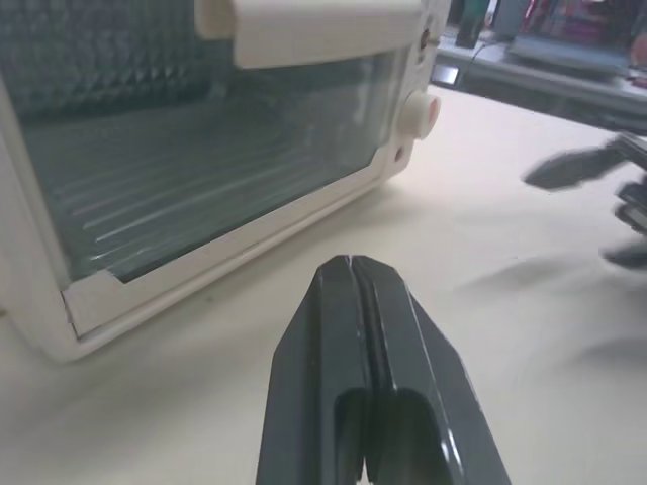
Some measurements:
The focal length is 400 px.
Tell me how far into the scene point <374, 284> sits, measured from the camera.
Point <374, 284> has a depth from the camera of 7.9 cm.
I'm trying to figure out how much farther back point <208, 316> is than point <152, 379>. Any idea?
Compared with point <152, 379>, point <208, 316> is farther from the lens by 3.2 cm.
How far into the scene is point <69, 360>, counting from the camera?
The camera depth at point <69, 360> is 17.4 cm.
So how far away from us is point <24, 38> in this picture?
Point <24, 38> is at a depth of 13.2 cm.
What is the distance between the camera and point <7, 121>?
In camera coordinates, point <7, 121> has a depth of 12.5 cm.
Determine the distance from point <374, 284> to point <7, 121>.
The straight-line distance between point <374, 284> and point <7, 121> is 12.9 cm.
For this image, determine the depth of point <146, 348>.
In camera coordinates, point <146, 348> has a depth of 19.3 cm.
